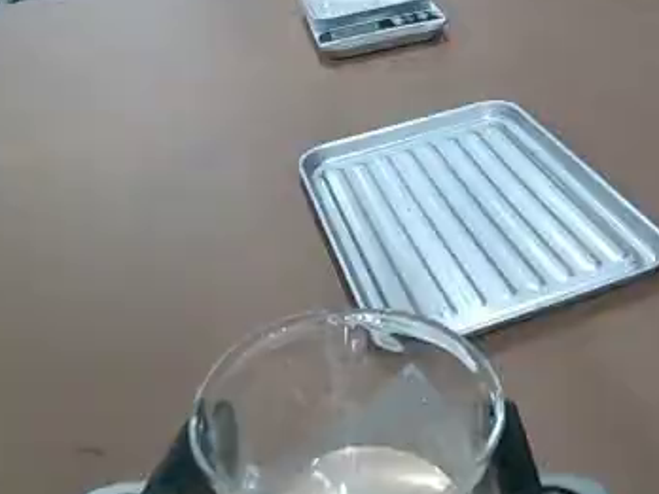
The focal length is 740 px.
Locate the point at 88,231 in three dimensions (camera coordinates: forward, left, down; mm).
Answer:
(608, 191, -14)

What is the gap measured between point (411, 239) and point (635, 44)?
1.249 feet

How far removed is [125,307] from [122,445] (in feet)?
0.396

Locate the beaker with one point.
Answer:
(341, 474)

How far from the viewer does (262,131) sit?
2.283ft

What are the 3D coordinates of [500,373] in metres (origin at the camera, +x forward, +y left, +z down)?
(0.407, -0.095, 0.070)

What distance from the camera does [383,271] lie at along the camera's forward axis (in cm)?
48.8

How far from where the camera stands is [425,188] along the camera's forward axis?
558 millimetres

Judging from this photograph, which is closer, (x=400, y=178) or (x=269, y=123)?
(x=400, y=178)

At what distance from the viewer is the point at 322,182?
590 millimetres

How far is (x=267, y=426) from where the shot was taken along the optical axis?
0.173 m

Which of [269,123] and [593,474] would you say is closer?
[593,474]

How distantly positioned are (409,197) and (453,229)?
0.054 meters

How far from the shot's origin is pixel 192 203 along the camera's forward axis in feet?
2.013

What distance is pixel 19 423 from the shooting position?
451 millimetres

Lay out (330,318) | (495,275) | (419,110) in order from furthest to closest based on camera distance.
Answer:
(419,110) > (495,275) > (330,318)

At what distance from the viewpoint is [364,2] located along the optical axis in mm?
839

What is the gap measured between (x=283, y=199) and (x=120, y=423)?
0.732 ft
